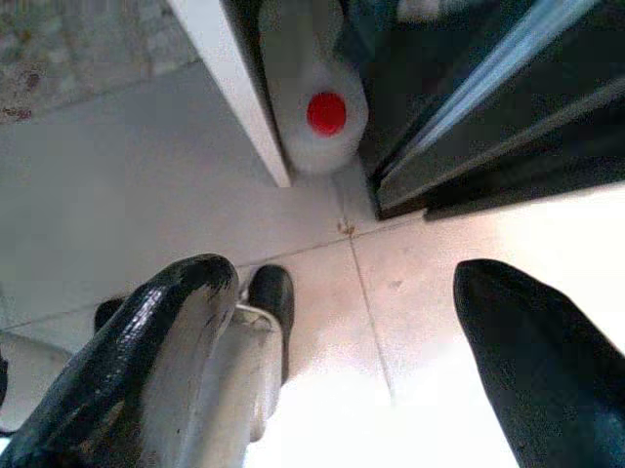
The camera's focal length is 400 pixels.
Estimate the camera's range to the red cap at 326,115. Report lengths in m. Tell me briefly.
Looking through the camera, the red cap at 326,115 is about 0.439 meters away.
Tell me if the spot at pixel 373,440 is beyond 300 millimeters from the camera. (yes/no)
Yes.
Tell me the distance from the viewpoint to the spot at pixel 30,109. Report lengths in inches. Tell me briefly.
Along the camera's viewing axis, the spot at pixel 30,109 is 26.1 inches out.
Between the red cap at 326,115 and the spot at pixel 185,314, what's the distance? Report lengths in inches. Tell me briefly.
Going straight from the red cap at 326,115 to the spot at pixel 185,314 covers 15.5 inches.
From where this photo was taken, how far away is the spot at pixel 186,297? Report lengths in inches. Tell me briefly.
The spot at pixel 186,297 lies at roughly 3.0 inches from the camera.
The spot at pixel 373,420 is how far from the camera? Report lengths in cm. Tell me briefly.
Measured from the camera, the spot at pixel 373,420 is 62.0 centimeters away.
